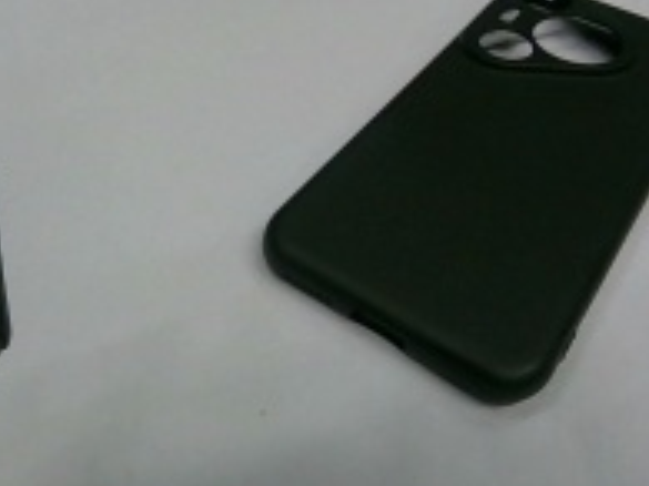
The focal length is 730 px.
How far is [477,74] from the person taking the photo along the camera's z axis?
0.751 feet

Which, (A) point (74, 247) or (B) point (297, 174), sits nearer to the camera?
(A) point (74, 247)

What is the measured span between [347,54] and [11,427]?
6.28 inches

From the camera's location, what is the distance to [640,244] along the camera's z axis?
20.0cm

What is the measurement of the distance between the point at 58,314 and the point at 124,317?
1.7 centimetres

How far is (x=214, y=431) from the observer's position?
6.32 inches

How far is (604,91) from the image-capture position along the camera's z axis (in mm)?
226

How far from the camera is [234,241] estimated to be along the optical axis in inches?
7.67

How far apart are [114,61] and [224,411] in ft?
0.450

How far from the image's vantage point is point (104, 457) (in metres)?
0.155

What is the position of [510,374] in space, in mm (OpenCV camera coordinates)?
(41, 29, 164)

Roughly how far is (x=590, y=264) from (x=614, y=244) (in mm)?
11

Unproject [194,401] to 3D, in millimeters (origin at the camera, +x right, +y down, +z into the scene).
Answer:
(-29, 35, 165)

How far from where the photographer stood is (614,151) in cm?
20.9

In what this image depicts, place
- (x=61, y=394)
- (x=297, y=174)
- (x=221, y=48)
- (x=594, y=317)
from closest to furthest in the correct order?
(x=61, y=394) < (x=594, y=317) < (x=297, y=174) < (x=221, y=48)

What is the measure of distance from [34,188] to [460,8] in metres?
0.168

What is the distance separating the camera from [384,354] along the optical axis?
0.175 meters

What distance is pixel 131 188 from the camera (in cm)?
20.6

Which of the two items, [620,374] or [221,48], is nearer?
[620,374]

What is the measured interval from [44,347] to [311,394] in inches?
2.53

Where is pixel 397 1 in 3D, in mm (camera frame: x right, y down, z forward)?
(28, -93, 273)

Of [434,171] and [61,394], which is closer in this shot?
[61,394]

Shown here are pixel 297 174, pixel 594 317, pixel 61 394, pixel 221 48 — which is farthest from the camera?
pixel 221 48
